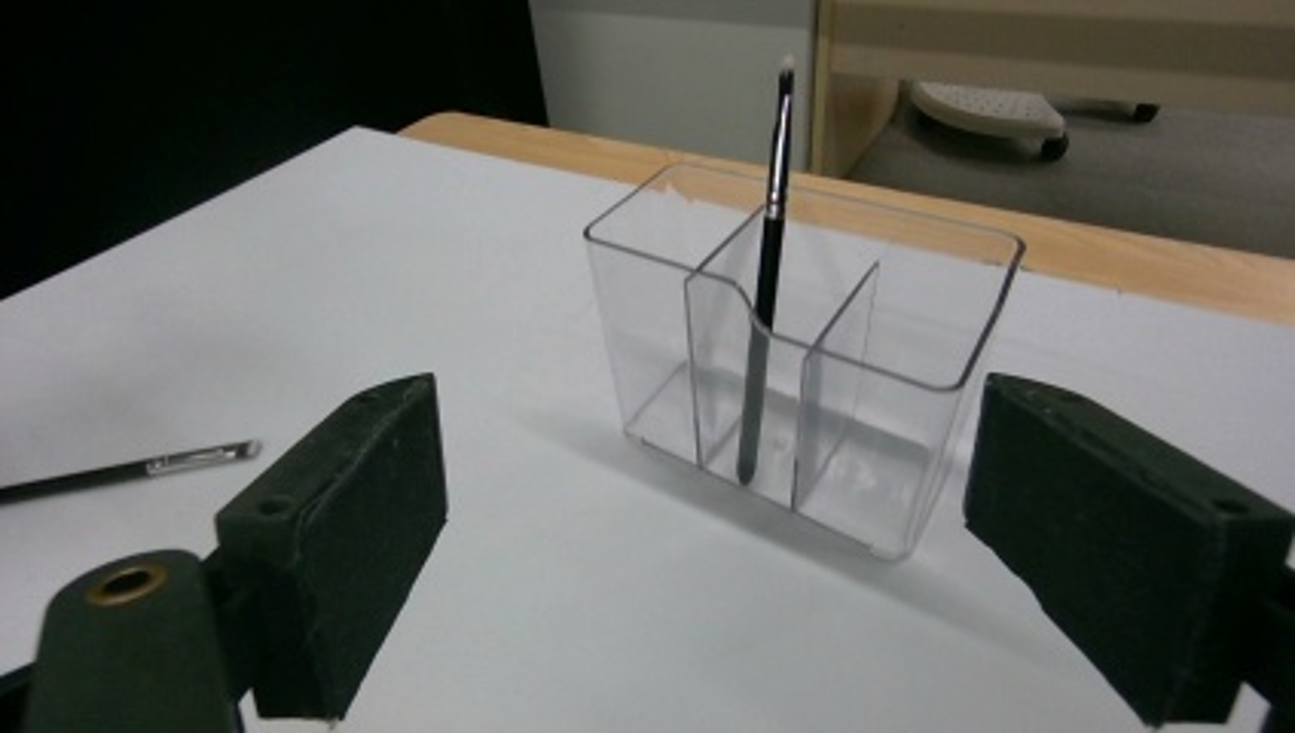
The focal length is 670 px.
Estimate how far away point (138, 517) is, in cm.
28.4
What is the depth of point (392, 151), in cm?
55.7
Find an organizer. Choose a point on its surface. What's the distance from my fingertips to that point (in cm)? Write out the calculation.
Where the fingertips would meet: pixel (698, 404), depth ~ 11.2 cm
Organizer: pixel (896, 276), depth ~ 23.0 cm
Forward = object depth - fingertip depth = 23.0 - 11.2 = 11.8 cm
Right of the fingertips ~ 7.8 cm
Down from the fingertips ~ -3.8 cm
Straight-line distance = sqrt(forward**2 + right**2 + down**2) = sqrt(11.8**2 + 7.8**2 + (-3.8)**2) = 14.6 cm
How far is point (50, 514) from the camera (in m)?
0.290
